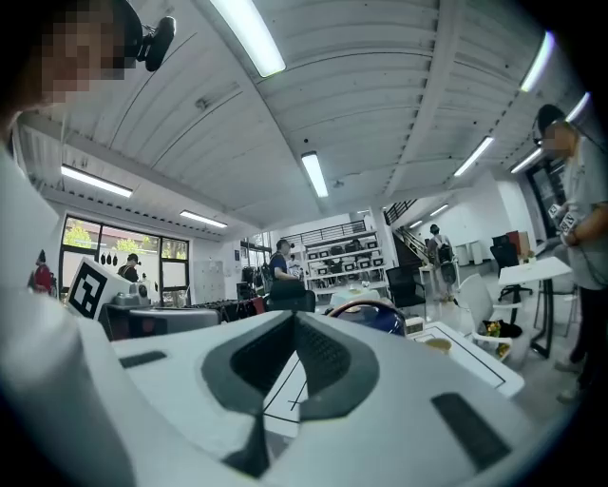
**Question:** Compare the depth of the point at <376, 311> and the point at <351, 129>. Which is farther?
**Answer:** the point at <351, 129>

**Question:** Report the depth value at the spot @ <371, 314>.
**Answer:** around 38 centimetres

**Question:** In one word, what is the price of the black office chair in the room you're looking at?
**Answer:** Unknown

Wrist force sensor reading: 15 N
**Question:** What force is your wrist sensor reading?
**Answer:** My wrist force sensor reads 15 N.

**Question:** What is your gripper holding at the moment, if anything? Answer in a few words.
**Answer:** Nothing, it's empty

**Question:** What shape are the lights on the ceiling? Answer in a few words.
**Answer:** Long, narrow rectangles

